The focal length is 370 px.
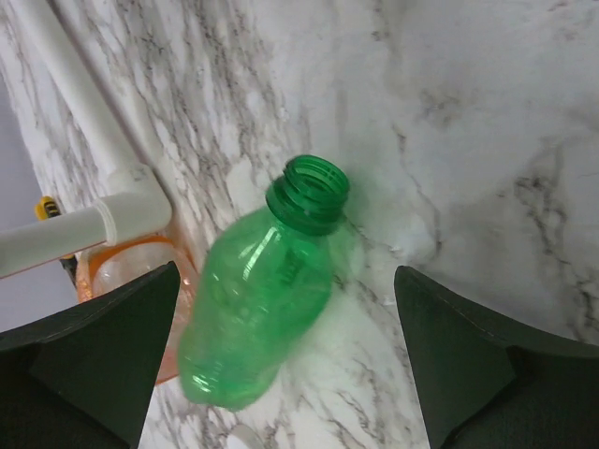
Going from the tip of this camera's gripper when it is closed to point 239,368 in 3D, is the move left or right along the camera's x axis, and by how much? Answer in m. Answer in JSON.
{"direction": "left", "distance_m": 0.024}

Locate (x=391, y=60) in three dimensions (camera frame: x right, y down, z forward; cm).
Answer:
(3.3, -6.3, 13.7)

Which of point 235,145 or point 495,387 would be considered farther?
point 235,145

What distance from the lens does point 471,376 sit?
0.279ft

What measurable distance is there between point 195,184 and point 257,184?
6.4 centimetres

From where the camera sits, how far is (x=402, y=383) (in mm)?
180

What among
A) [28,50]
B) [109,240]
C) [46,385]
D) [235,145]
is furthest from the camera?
[28,50]

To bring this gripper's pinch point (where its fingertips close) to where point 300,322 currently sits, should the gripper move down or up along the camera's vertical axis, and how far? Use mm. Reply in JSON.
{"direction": "down", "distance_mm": 24}

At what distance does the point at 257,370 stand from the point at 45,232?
5.83 inches

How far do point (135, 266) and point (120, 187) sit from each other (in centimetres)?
5.6

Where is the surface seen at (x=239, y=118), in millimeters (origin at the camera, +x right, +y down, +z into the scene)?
(-35, -61, 201)

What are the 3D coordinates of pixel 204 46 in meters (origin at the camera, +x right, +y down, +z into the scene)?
(-0.054, -0.101, 0.202)

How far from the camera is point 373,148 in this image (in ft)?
0.500

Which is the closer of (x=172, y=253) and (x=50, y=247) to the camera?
(x=50, y=247)

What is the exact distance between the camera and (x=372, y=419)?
0.664ft

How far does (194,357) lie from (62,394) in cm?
11.0

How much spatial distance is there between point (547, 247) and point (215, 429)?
0.341m

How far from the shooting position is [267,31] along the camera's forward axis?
0.559 feet

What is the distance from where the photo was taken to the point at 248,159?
20.5 centimetres

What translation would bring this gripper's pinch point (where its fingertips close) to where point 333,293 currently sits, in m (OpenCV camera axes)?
(0.023, 0.015, 0.043)

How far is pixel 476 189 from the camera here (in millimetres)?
131

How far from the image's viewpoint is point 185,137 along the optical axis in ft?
0.786

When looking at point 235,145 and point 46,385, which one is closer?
point 46,385

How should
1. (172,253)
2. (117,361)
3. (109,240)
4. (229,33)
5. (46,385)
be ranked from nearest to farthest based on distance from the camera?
1. (46,385)
2. (117,361)
3. (229,33)
4. (109,240)
5. (172,253)

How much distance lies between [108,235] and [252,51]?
14.9 cm

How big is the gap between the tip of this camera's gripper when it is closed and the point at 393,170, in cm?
6.1

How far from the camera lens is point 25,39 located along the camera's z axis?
0.378 meters
